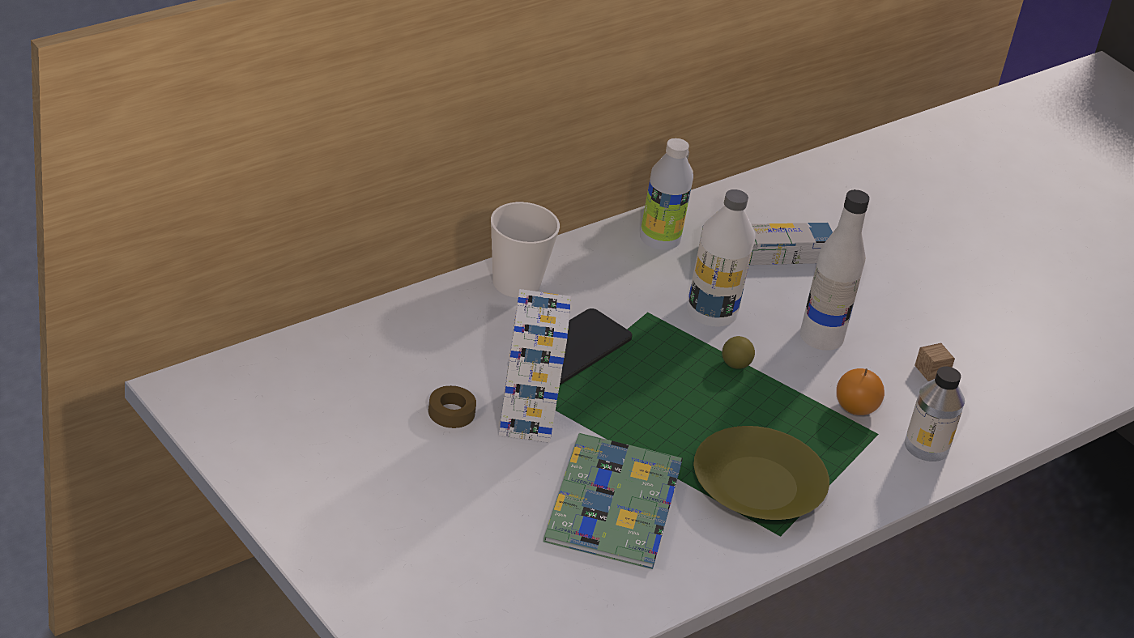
How far away from the viewer does the spot at pixel 231,122 sit? Report lengths in meters. Digits only. 2.8
Distance of the cup at pixel 521,246 from camera < 1.7 m? Write 1 for yes and 0 for no. 0
Who's farther from the camera here, the plate at pixel 761,472 or the spot at pixel 986,499? spot at pixel 986,499
which of the spot at pixel 326,527 and the bottle at pixel 667,197 does the camera see from farther away bottle at pixel 667,197
the depth at the spot at pixel 188,192? Report lengths in meters. Digits only. 2.8
Compared with the spot at pixel 697,176, is the spot at pixel 841,316 closer to the camera? Write 1 for yes and 0 for no. 1
